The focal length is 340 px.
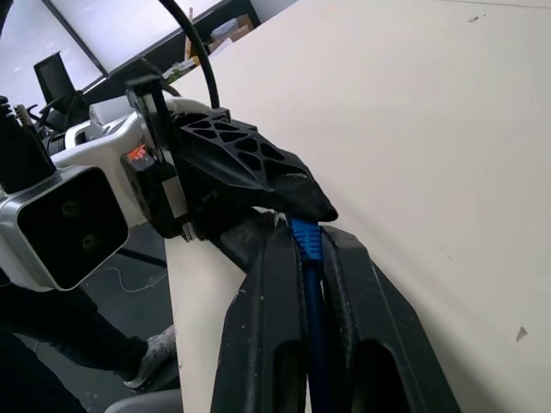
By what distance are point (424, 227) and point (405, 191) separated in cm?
3.2

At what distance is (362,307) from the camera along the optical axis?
0.063 m

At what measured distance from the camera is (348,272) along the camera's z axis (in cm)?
7.0

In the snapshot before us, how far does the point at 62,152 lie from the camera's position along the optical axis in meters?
0.147

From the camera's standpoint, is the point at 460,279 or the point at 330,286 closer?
the point at 330,286

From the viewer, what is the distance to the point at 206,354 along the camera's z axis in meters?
0.209

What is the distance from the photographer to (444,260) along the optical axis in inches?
6.92

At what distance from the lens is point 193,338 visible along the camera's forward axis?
8.65 inches

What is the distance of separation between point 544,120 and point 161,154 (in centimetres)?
22.2

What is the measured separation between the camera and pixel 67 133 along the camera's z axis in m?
0.207

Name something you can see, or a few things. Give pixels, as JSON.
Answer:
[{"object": "blue ethernet cable", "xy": [309, 285]}]

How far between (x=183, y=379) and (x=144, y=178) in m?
0.133

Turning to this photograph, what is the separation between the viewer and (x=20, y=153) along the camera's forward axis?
122 millimetres

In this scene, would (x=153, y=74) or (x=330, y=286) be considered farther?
(x=153, y=74)

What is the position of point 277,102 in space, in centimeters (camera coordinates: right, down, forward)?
(0.8, -12.2, 40.0)

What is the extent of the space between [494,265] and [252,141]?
0.132m

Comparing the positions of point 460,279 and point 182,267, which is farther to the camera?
point 182,267

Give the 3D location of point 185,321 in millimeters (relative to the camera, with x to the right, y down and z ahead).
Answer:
(-58, 79, 231)
